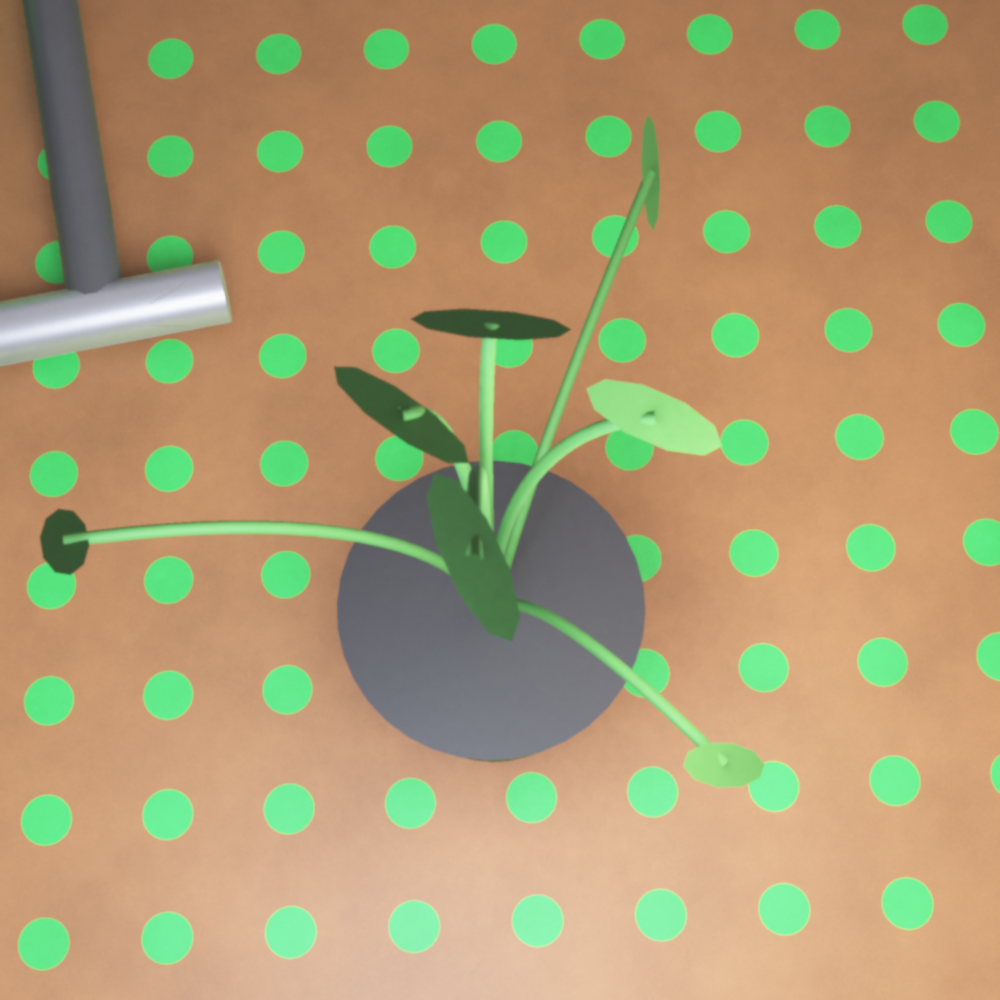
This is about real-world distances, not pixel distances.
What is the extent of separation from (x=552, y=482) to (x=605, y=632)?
0.06m

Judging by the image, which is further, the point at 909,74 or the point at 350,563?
the point at 909,74

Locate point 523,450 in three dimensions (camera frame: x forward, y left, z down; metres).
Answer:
(0.863, -0.010, -0.021)

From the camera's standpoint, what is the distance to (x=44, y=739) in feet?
2.72

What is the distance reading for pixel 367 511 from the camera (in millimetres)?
856

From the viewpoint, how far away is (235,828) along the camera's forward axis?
2.679 feet

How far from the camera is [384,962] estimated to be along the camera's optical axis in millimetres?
800

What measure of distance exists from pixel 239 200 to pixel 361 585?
0.24m

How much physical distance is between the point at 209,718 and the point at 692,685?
19.9 centimetres

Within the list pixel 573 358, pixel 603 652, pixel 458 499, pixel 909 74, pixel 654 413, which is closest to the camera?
pixel 458 499

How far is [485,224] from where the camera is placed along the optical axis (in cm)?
89.4

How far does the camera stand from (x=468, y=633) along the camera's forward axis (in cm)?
73.5

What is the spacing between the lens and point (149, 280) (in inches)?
33.90

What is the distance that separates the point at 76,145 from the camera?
88.0cm

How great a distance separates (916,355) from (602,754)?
0.22 m

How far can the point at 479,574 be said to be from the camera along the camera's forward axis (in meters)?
0.46

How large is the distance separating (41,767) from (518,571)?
226 millimetres

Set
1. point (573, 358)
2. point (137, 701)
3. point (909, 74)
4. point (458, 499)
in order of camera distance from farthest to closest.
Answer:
point (909, 74)
point (137, 701)
point (573, 358)
point (458, 499)

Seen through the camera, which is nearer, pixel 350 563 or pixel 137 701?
pixel 350 563

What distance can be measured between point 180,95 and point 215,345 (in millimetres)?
123

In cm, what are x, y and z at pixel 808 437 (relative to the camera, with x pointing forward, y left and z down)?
(86.3, -13.1, -2.7)

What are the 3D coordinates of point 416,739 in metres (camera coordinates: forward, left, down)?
(0.724, 0.030, 0.086)

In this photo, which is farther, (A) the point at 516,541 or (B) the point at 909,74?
(B) the point at 909,74
